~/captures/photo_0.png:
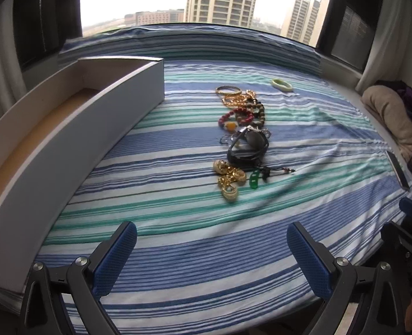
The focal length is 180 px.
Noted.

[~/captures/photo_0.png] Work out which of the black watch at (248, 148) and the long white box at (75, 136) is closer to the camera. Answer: the long white box
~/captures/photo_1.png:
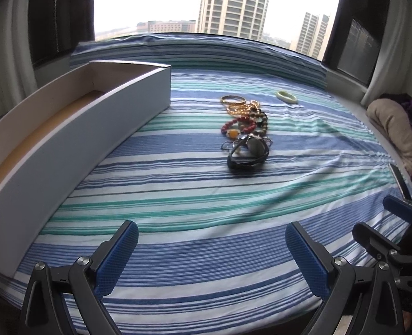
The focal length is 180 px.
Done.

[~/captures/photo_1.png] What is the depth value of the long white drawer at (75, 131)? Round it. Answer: approx. 20 centimetres
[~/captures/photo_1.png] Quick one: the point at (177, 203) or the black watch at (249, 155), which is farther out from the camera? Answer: the black watch at (249, 155)
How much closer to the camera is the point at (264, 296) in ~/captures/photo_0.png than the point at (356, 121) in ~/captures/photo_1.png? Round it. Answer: 39 centimetres
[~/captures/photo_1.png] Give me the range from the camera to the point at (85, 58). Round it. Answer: approx. 49 centimetres
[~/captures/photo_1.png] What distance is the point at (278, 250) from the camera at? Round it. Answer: approx. 20 centimetres
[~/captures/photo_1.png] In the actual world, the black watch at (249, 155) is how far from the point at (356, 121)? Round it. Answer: approx. 65 centimetres
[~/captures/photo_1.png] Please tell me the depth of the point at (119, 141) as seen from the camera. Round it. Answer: approx. 29 centimetres
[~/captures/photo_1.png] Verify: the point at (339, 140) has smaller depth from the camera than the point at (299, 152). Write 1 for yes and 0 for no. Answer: 0
